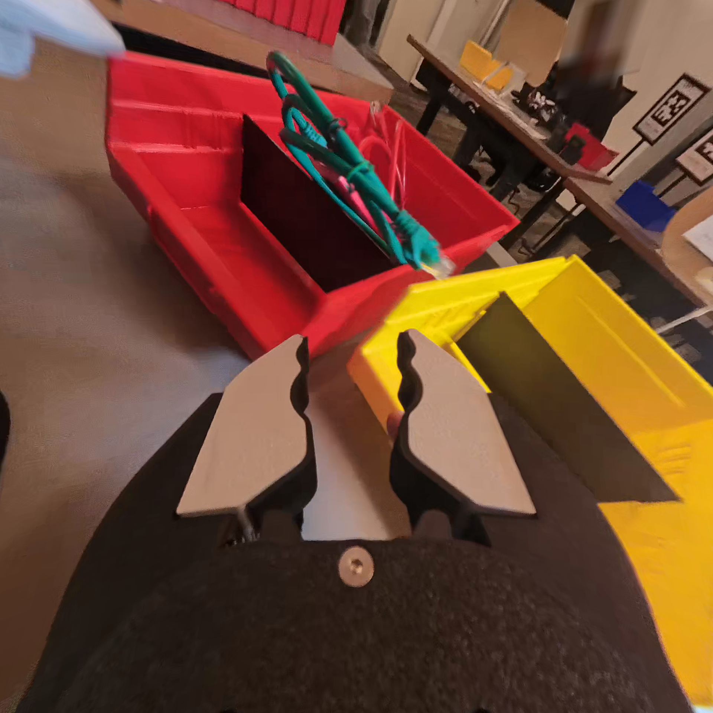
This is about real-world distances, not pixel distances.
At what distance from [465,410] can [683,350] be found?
315.3 cm

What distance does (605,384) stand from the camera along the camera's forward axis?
0.334 metres

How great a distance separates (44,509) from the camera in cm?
13.9

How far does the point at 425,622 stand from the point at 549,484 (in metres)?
0.041

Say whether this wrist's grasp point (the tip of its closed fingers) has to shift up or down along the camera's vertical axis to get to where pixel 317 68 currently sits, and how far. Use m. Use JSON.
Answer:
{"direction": "up", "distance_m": 0.477}

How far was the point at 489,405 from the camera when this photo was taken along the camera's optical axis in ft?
0.289

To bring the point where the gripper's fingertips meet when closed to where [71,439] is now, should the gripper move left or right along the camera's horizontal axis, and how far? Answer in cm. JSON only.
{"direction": "left", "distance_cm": 14.9}

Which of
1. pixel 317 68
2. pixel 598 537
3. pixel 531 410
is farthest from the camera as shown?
pixel 317 68

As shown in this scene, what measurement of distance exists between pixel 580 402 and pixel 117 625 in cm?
29.3

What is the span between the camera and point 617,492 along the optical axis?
0.779ft

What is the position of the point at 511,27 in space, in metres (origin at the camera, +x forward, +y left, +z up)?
(1.457, -0.755, 1.601)

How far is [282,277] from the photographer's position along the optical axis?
0.890 feet

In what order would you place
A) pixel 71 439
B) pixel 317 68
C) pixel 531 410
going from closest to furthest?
pixel 71 439 → pixel 531 410 → pixel 317 68

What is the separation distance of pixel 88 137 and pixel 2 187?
0.326 ft

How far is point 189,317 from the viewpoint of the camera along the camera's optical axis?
0.221 meters

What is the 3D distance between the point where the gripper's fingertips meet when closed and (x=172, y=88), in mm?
228

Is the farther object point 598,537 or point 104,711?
point 598,537

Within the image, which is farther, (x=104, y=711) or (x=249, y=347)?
(x=249, y=347)

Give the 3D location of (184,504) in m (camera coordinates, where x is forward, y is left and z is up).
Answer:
(0.063, 0.036, -0.031)

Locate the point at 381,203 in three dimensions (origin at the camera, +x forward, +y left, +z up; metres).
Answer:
(0.142, -0.012, 0.073)

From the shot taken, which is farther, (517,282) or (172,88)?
(517,282)

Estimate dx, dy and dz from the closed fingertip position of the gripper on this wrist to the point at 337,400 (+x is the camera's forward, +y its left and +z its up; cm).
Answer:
(8.9, 1.4, -4.3)

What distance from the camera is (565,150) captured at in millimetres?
1351

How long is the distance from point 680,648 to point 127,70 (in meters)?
0.424

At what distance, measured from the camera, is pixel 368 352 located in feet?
0.661

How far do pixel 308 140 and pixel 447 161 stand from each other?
0.241 meters

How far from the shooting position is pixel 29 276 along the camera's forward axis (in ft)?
0.627
